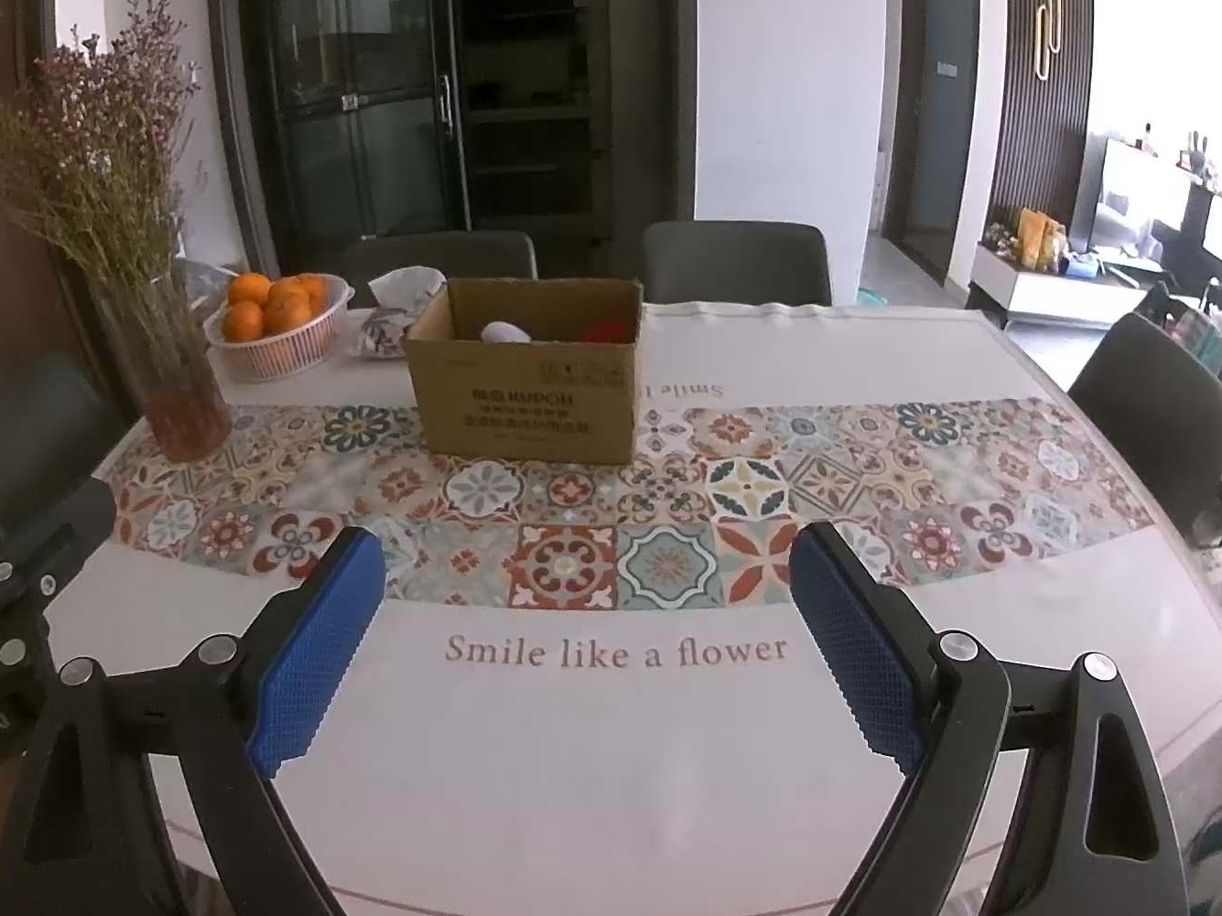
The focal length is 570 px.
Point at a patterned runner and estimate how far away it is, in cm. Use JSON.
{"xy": [934, 490], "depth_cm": 53.5}
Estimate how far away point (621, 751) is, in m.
0.337
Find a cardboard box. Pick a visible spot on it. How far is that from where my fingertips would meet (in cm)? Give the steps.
Where the fingertips would meet: pixel (589, 530), depth ≈ 12.9 cm
Cardboard box: pixel (557, 399), depth ≈ 56.0 cm
Ahead = object depth - fingertip depth = 56.0 - 12.9 = 43.1 cm
Right of the fingertips ≈ -2.7 cm
Down from the fingertips ≈ -1.2 cm
Distance = sqrt(ahead^2 + right^2 + down^2) = sqrt(43.1^2 + (-2.7)^2 + (-1.2)^2) = 43.2 cm
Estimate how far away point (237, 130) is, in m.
1.544
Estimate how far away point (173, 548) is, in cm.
48.4
